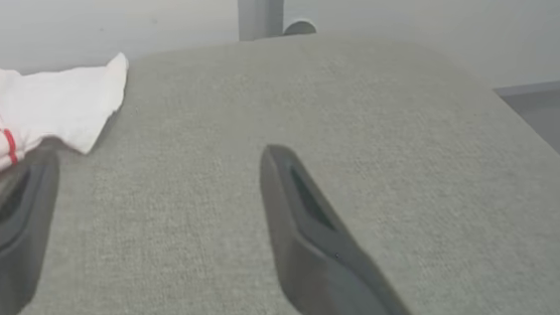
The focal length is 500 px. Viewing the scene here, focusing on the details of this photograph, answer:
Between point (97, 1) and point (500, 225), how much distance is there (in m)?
0.448

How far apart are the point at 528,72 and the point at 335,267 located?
837 mm

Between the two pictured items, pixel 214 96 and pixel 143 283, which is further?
pixel 214 96

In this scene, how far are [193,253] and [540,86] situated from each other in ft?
2.482

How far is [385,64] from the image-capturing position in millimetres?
398

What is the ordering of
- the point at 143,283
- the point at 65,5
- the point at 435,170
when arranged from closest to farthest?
the point at 143,283 < the point at 435,170 < the point at 65,5

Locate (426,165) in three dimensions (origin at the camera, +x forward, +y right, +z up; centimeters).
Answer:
(31.7, 8.1, -0.3)

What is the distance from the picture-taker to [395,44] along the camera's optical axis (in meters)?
0.425

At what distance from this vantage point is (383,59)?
405mm

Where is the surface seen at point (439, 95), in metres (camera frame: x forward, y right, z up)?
(0.374, 0.106, 0.045)

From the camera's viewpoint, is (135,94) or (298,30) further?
(298,30)

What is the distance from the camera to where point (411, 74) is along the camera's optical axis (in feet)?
1.285

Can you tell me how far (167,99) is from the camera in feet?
1.137

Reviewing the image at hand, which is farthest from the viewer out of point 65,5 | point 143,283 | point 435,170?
point 65,5

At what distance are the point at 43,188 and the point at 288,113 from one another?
0.859ft

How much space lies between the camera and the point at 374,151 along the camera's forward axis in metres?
0.322

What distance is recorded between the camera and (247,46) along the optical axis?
1.348 ft

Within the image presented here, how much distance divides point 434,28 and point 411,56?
1.139ft

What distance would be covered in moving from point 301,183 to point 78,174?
224mm

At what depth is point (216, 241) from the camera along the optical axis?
10.39 inches

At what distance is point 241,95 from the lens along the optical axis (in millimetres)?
356

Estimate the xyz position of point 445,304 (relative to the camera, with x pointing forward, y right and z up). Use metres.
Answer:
(0.254, 0.070, -0.063)

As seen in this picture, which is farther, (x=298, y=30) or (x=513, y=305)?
(x=298, y=30)
